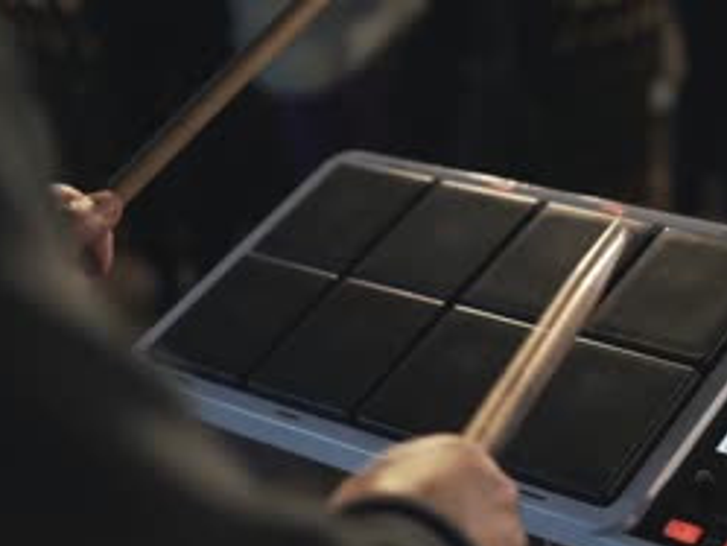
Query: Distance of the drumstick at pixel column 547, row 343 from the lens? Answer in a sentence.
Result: The z-distance from the camera to the drumstick at pixel column 547, row 343 is 1.5 m.
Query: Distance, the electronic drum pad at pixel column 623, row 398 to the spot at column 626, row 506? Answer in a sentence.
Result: Measured in 3D, the distance from the electronic drum pad at pixel column 623, row 398 to the spot at column 626, row 506 is 0.1 m.
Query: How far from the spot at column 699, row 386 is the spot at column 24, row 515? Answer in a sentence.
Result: The distance of the spot at column 24, row 515 from the spot at column 699, row 386 is about 0.6 m.
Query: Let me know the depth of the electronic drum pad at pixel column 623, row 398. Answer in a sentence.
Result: Looking through the camera, the electronic drum pad at pixel column 623, row 398 is about 1.6 m away.
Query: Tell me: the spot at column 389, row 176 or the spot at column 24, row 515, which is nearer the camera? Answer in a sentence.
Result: Between the spot at column 389, row 176 and the spot at column 24, row 515, the lens is nearest to the spot at column 24, row 515.
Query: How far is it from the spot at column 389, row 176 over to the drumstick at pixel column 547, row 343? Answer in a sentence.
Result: The actual distance between the spot at column 389, row 176 and the drumstick at pixel column 547, row 343 is close to 0.4 m.
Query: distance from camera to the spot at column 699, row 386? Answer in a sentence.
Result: The range from the camera to the spot at column 699, row 386 is 1.6 m.
